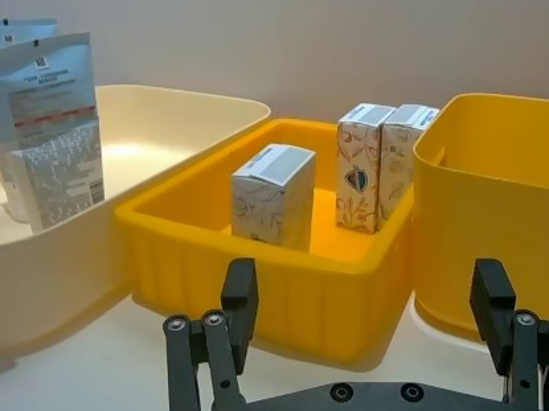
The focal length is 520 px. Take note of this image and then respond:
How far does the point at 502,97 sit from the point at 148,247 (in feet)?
1.038

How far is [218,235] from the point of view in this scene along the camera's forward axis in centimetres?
31.9

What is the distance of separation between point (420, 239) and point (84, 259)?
21.3cm

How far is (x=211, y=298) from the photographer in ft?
1.121

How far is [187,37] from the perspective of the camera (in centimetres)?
58.3

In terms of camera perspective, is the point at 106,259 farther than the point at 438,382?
Yes

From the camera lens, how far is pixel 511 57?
0.426 m

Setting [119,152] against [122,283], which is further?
[119,152]

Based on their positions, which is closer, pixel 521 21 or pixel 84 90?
pixel 84 90

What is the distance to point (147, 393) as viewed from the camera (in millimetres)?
310

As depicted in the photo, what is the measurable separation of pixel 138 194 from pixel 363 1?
27.2 cm

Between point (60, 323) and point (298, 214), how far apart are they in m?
0.166

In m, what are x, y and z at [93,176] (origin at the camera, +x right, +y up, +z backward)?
(-0.131, 0.022, -0.395)

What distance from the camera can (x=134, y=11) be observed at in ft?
1.980

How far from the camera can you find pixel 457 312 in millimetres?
327

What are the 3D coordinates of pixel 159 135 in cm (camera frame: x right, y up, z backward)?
(-13.7, 8.5, -64.2)

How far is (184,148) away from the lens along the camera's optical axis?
0.629 meters

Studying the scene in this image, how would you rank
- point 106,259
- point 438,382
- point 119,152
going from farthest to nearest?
point 119,152, point 106,259, point 438,382

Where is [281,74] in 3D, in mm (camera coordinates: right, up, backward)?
(7, 138, -543)

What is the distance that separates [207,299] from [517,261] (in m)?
0.192

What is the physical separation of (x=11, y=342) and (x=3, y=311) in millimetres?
26

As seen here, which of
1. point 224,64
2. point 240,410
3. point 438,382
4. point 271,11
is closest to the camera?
point 240,410

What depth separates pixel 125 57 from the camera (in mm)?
638
